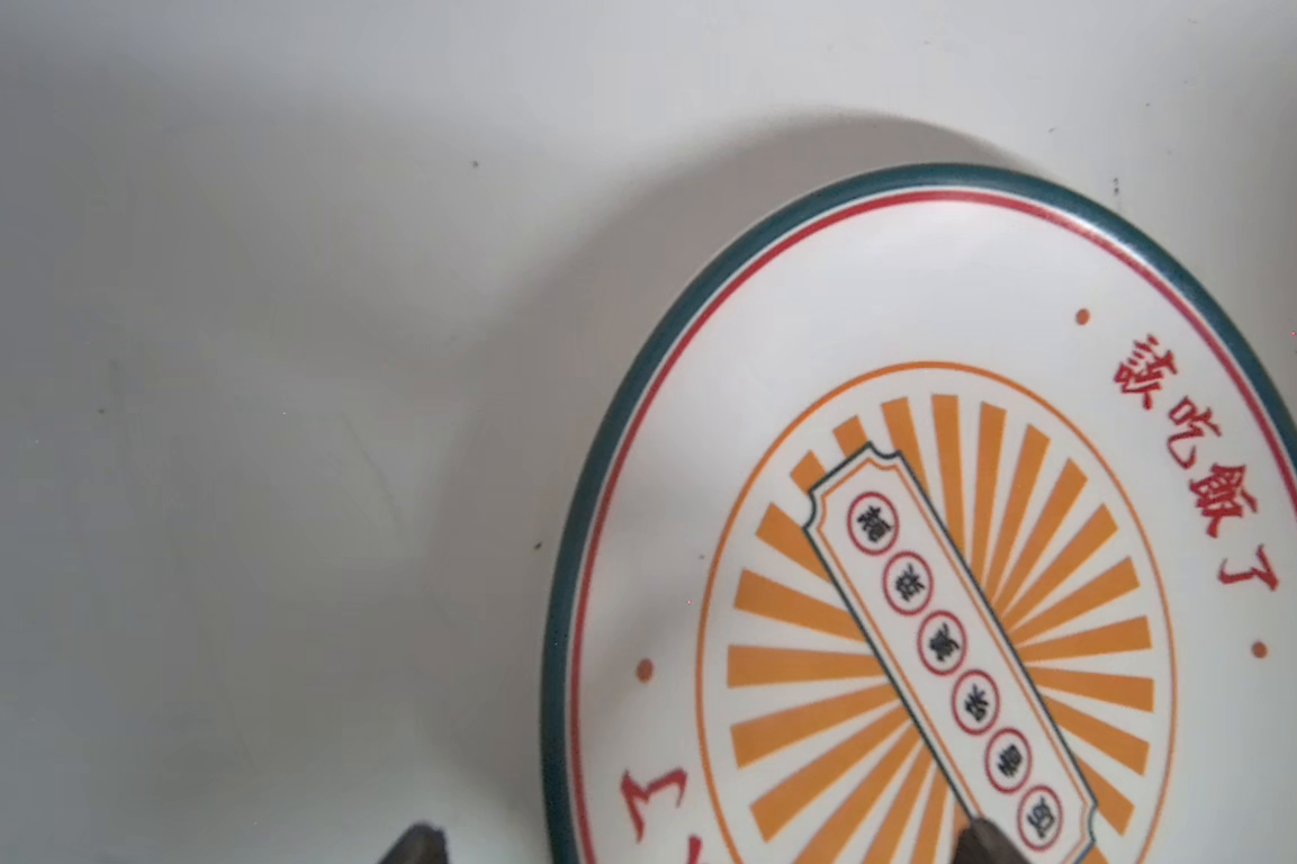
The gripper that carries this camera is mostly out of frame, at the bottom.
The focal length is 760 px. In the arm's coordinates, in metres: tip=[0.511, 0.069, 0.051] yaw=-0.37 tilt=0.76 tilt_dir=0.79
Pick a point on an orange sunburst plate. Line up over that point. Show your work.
Orange sunburst plate: at (953, 629)
Where the gripper would land: (638, 817)
Error right in the picture ≈ 0.065 m
Error up in the picture ≈ 0.024 m
Picture right, in the arm's axes = (cos(yaw), sin(yaw)) = (cos(-0.37), sin(-0.37)) = (0.932, -0.362)
Picture up, in the arm's axes = (-sin(yaw), cos(yaw)) = (0.362, 0.932)
Move = error right × picture right + error up × picture up = 0.065 × (0.932, -0.362) + 0.024 × (0.362, 0.932) = (0.069, -0.001) m
Goal = tip + move = (0.511, 0.069) + (0.069, -0.001) = (0.580, 0.068) m
Distance to move = √(0.069² + (-0.001)²) = 0.069 m
Lined up already (within 0.02 m)? 0.069 ≥ 0.02, so no
